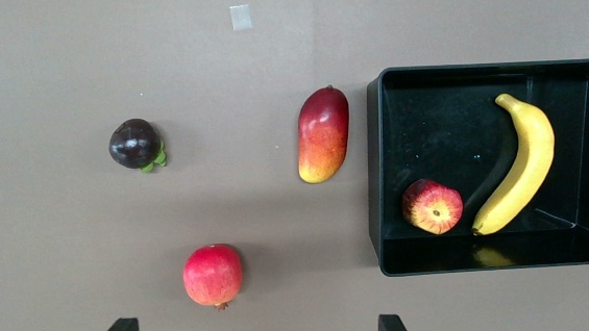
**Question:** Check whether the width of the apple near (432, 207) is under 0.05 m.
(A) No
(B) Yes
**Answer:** (A) No

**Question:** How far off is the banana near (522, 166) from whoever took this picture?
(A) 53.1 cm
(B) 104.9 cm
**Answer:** (A) 53.1 cm

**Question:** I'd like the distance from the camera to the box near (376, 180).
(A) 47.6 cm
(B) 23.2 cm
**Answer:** (A) 47.6 cm

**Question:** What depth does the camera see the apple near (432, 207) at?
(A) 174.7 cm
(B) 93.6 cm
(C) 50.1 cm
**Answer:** (C) 50.1 cm

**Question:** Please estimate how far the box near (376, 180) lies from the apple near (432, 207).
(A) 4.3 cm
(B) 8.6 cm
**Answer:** (B) 8.6 cm

